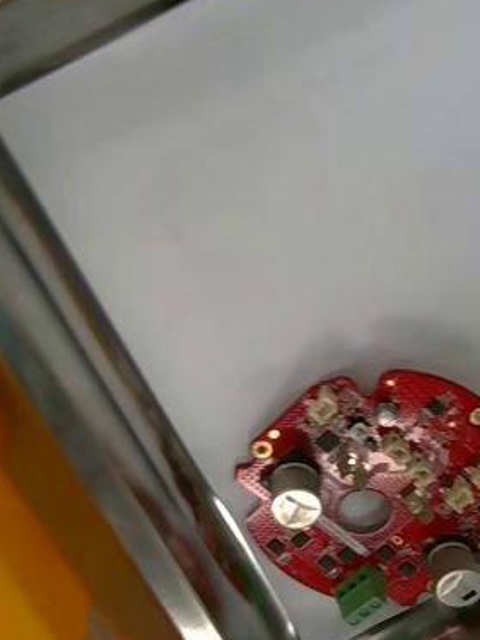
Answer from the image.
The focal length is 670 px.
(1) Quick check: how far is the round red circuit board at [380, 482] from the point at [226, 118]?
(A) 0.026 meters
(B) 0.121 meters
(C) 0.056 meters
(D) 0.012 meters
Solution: B
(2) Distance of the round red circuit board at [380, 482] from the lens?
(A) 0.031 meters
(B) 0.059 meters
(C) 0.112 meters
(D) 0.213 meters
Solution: D
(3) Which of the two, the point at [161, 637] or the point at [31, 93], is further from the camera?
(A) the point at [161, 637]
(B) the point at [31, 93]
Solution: A
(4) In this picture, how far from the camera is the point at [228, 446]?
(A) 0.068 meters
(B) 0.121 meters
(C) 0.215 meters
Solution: C
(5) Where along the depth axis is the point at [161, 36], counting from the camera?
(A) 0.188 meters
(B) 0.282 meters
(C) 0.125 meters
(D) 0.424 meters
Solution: A
